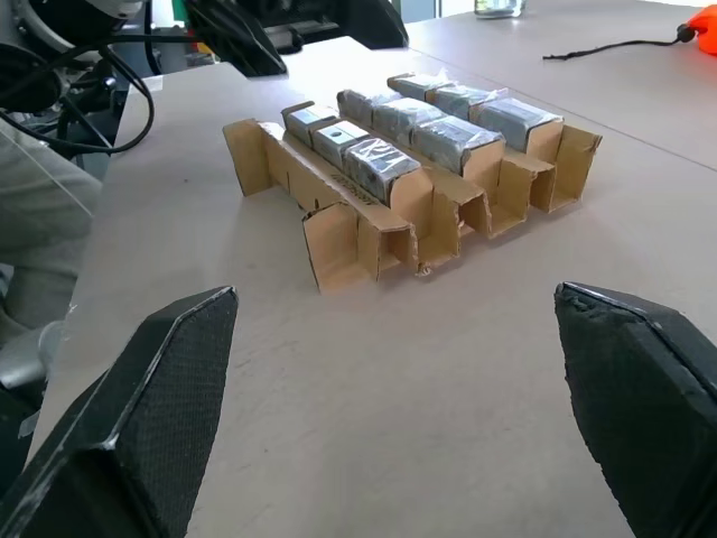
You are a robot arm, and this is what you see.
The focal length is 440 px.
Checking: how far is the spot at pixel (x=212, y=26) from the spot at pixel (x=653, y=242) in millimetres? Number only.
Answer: 266
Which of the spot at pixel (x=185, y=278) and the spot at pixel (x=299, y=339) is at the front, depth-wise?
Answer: spot at pixel (x=299, y=339)
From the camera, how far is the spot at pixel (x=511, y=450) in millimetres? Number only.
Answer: 148
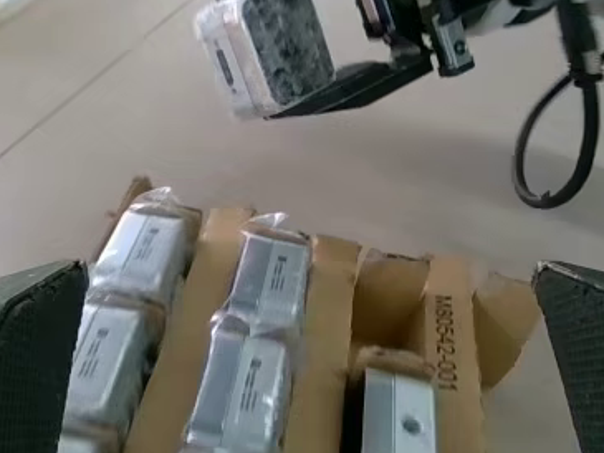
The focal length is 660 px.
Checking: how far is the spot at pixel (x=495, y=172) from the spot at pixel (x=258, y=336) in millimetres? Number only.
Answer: 221
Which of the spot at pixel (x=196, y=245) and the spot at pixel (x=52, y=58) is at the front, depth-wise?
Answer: spot at pixel (x=196, y=245)
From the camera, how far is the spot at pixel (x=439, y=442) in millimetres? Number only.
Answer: 202
